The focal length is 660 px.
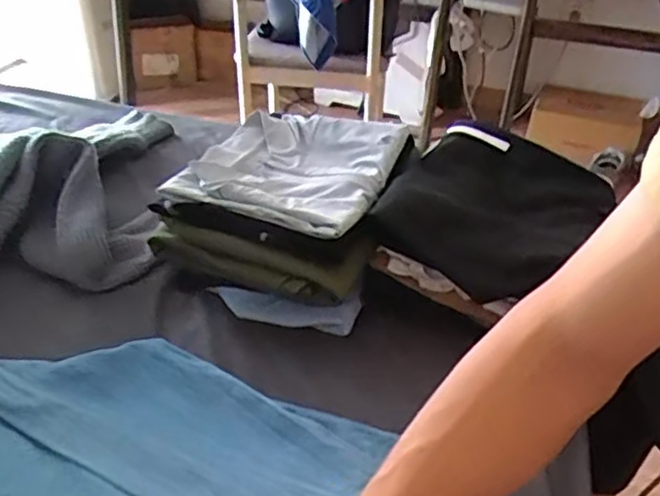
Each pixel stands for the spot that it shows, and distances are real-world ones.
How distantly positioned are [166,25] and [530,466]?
2489mm

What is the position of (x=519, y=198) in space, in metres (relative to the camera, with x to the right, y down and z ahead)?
(0.232, -0.061, 0.808)

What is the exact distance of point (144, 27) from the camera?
8.285 ft

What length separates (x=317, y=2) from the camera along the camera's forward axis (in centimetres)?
129.3

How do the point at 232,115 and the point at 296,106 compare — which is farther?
the point at 232,115

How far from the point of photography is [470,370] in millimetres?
438

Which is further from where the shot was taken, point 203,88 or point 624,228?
point 203,88

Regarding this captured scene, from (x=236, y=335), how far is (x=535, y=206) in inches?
15.49

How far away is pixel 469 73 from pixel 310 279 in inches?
57.21

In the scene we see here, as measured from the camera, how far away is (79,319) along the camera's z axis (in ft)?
2.74

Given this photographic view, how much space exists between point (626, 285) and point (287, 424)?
1.300 feet

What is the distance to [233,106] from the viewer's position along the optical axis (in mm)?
2529

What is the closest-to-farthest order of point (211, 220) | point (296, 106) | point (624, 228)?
point (624, 228) → point (211, 220) → point (296, 106)

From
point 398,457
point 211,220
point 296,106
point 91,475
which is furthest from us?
point 296,106

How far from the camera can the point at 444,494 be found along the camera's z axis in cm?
43.1

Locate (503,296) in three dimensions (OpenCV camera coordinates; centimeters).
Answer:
(18.8, 5.3, 71.6)

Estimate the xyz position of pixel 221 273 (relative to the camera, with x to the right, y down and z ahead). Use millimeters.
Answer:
(-129, 30, 790)

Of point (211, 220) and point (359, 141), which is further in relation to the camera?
point (359, 141)

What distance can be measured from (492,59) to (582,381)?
1.79m

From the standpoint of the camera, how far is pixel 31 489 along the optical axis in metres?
0.61

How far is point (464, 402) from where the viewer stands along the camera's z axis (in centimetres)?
42.7

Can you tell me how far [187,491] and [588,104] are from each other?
1907 millimetres

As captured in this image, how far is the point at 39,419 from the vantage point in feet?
2.18
